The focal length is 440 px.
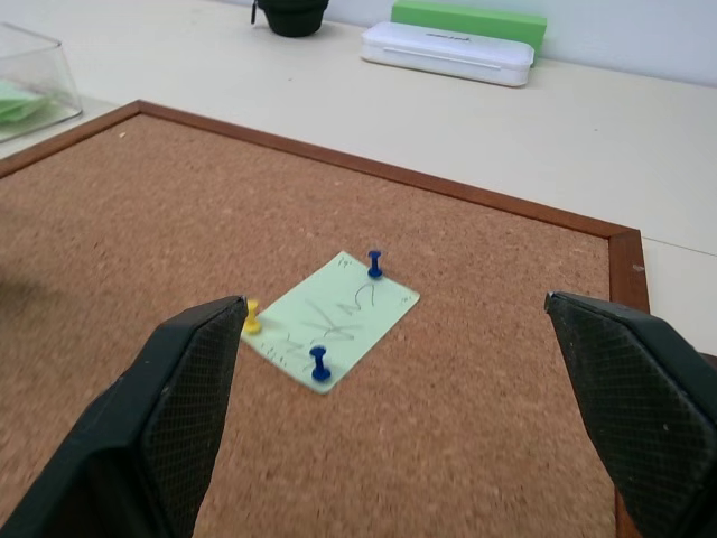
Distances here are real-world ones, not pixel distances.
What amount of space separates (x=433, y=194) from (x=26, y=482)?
246 millimetres

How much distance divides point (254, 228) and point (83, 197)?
0.108 m

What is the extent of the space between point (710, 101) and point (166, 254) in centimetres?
53.5

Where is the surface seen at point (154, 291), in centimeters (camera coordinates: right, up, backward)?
(-9.4, -1.1, -20.7)

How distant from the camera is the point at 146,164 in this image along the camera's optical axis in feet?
0.970

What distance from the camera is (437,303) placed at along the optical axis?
214 millimetres

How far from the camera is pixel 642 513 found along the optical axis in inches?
2.71

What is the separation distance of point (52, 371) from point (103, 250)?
76 millimetres

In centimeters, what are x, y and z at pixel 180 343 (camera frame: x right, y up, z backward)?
(-2.8, -1.2, -7.1)

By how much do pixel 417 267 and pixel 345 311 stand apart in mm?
50

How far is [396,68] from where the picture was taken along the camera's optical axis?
473mm

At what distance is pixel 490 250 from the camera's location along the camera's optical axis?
0.812ft

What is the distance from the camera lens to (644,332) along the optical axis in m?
0.072

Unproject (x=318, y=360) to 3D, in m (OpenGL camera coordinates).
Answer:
(-0.013, -0.035, -0.170)

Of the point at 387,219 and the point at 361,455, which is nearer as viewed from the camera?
the point at 361,455

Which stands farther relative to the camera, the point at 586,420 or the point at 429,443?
the point at 429,443

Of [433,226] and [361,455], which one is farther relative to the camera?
[433,226]

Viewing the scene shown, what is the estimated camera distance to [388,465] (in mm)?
152

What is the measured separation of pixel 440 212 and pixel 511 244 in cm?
4.7

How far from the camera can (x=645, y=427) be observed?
68 millimetres

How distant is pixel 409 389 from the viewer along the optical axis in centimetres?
17.6

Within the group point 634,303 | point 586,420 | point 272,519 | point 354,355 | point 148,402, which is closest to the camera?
point 148,402

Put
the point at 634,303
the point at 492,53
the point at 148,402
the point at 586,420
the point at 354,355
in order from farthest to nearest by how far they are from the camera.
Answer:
1. the point at 492,53
2. the point at 634,303
3. the point at 354,355
4. the point at 586,420
5. the point at 148,402
